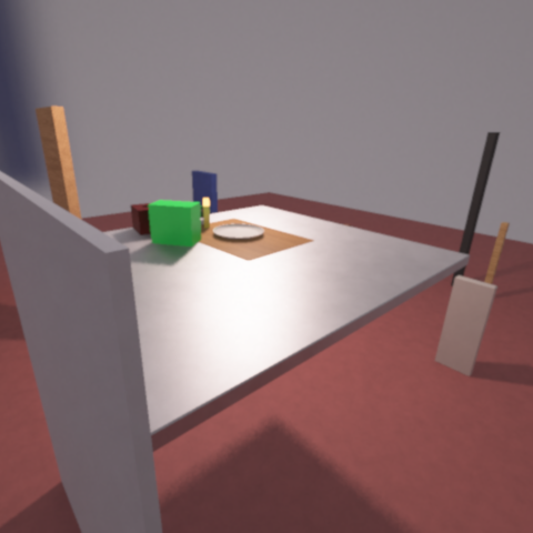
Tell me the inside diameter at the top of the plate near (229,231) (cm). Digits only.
15.8
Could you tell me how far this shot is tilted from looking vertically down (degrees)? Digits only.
69
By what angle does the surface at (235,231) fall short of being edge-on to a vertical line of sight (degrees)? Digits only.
88
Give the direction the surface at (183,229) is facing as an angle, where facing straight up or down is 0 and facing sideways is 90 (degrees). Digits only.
90
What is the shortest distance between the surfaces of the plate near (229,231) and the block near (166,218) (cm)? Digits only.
4.8
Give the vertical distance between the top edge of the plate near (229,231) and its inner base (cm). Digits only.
1.0
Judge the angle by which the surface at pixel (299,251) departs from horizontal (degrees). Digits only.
0
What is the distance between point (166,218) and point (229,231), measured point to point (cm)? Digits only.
23.2
